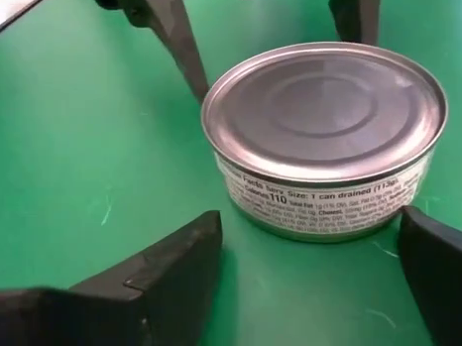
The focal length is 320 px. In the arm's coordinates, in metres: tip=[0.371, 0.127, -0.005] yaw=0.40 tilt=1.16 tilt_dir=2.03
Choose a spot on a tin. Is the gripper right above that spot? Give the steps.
Tin: pixel (325, 138)
Spot straight below the gripper: (309, 223)
Error right in the picture ~ 0.006 m
Error up in the picture ~ 0.009 m
Picture right, in the arm's axes = (cos(yaw), sin(yaw)) = (cos(0.40), sin(0.40)) = (0.921, 0.389)
Picture up, in the arm's axes = (-sin(yaw), cos(yaw)) = (-0.389, 0.921)
Move = error right * picture right + error up * picture up = 0.006 * (0.921, 0.389) + 0.009 * (-0.389, 0.921) = (0.002, 0.011) m
New position = tip + move = (0.371, 0.127) + (0.002, 0.011) = (0.373, 0.138) m
Distance to move = sqrt(0.002**2 + 0.011**2) = 0.011 m
Lined up (within 0.02 m)? 0.011 < 0.02, so yes
